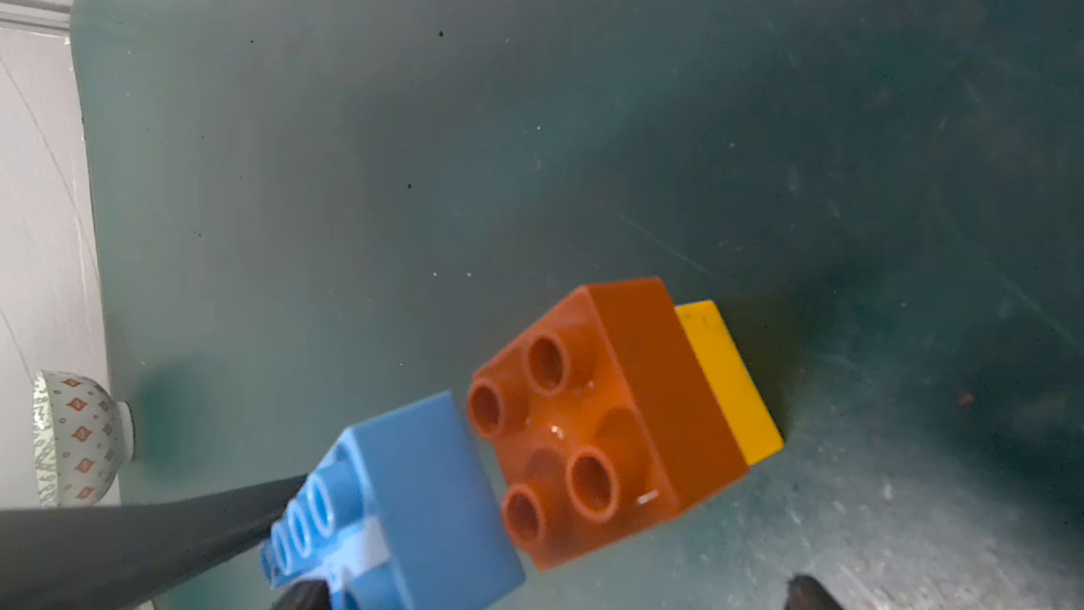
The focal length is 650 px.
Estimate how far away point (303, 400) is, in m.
0.29
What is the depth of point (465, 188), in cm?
20.6
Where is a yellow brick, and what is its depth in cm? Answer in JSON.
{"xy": [735, 380], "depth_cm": 13.5}
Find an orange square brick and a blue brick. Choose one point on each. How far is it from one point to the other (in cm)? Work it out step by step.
Orange square brick: at (601, 421), depth ≈ 9.1 cm
Blue brick: at (390, 524), depth ≈ 9.7 cm
Difference in the image plane ≈ 3.5 cm
Depth difference = 9.7 − 9.1 = 0.6 cm
Straight-line distance = √(difference in the image plane² + depth difference²) = √(3.5² + 0.6²) = 3.6 cm
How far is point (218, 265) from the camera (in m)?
0.37
